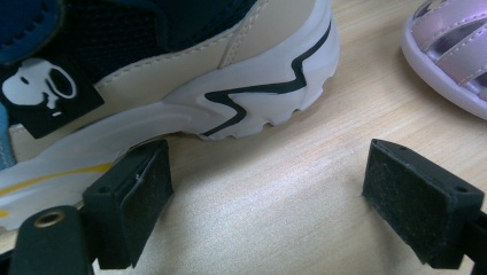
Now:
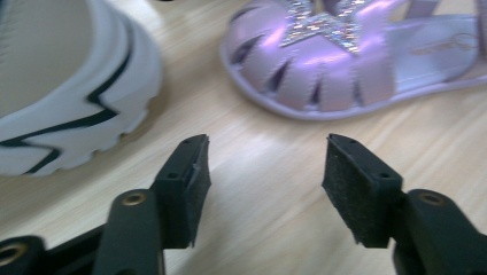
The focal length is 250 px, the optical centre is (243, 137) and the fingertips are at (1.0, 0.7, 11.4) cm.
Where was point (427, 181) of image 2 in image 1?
out of view
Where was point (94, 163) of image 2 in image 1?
[261, 136]
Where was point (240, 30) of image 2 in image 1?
[440, 18]
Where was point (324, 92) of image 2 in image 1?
out of view
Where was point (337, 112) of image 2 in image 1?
out of view
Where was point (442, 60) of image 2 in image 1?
out of view
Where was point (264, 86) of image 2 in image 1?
[474, 80]
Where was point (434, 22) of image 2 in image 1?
out of view
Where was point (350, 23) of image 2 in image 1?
out of view
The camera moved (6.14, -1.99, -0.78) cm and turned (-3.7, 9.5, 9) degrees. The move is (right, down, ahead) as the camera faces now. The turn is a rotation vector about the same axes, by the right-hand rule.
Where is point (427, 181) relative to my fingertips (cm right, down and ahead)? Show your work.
Same point in image 1: out of view, so can't triangulate
Estimated depth ≈ 12.5 cm
Right of the camera = (x - centre x) * depth / focal length = (427 - 243) * 12.5 / 250 = 9.2 cm
Down from the camera = (y - centre y) * depth / focal length = (181 - 137) * 12.5 / 250 = 2.2 cm
Offset = (right, down, depth) - fingertips = (9.2, 2.2, 12.5) - (1.0, 0.7, 11.4) = (8.2, 1.5, 1.1) cm
Between the fingers? no
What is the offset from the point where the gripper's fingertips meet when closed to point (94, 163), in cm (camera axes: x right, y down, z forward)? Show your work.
Same point in image 1: (261, 136)
Lens distortion: small
With the camera's turn undone = (261, 136) rotated by (3.7, -9.5, -9) degrees = (218, 120)
Parallax in x = 218 - 94 = 124 px
Pixels from centre = 218 - 243 = -25 px
Depth = (focal length * move right - pixels from centre * move ahead) / parallax = (250 * 6.14 - (-25) * (-0.78)) / 124 = (1535 - 19.5) / 124 = 1515.5 / 124 = 12.2 cm
Right of the camera = (x - centre x) * depth / focal length = (94 - 243) * 12.2 / 250 = -7.3 cm
Down from the camera = (y - centre y) * depth / focal length = (163 - 137) * 12.2 / 250 = 1.3 cm
Offset = (right, down, depth) - fingertips = (-7.3, 1.3, 12.2) - (1.0, 0.7, 11.4) = (-8.3, 0.6, 0.8) cm
Between the fingers? no
